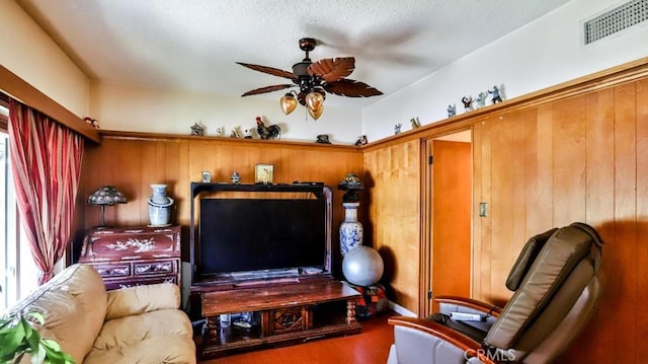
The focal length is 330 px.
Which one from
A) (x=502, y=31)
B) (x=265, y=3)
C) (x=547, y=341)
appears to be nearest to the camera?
(x=547, y=341)

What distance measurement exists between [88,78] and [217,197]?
1821 mm

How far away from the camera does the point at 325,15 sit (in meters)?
2.25

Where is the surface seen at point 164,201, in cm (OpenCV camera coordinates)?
(-170, 21, 353)

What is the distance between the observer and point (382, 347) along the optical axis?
3014 mm

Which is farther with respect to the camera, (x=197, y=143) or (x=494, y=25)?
(x=197, y=143)

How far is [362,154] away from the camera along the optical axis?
4.65 meters

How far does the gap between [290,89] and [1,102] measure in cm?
241

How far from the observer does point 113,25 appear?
2389mm

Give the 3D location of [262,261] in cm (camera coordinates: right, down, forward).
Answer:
(-69, 89, 375)

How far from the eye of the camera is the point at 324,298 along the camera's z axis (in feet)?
10.4

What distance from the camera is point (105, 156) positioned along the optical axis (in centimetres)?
361

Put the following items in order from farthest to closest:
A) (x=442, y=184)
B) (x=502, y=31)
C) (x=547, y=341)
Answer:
(x=442, y=184)
(x=502, y=31)
(x=547, y=341)

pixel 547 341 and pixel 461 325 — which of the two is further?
pixel 461 325

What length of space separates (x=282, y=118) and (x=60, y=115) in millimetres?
2351

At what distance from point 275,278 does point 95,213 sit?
2055 millimetres

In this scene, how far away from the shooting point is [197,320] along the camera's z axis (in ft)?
11.6

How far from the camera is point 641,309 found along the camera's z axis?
1.77 m

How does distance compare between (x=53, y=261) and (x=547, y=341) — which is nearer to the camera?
(x=547, y=341)

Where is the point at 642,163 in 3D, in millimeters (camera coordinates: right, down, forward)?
(1697, -97, 1765)

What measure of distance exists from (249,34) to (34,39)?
4.80 ft

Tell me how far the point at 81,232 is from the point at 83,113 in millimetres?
1236

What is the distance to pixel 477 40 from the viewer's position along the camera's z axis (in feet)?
8.63
